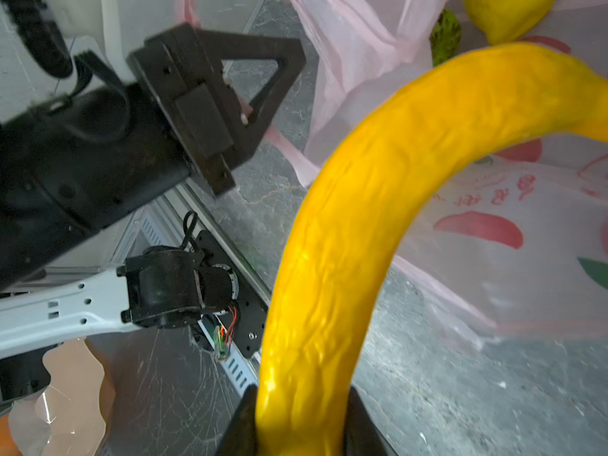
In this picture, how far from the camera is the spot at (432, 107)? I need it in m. It's about 0.071 m away.
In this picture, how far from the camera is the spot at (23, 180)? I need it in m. It's about 0.123 m away.
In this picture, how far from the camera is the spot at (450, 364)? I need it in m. It's about 0.283 m away.
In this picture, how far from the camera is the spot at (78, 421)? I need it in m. It's about 0.560 m away.
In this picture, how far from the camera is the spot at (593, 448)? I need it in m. It's about 0.226 m away.
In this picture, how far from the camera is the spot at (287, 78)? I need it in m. It's about 0.183 m away.
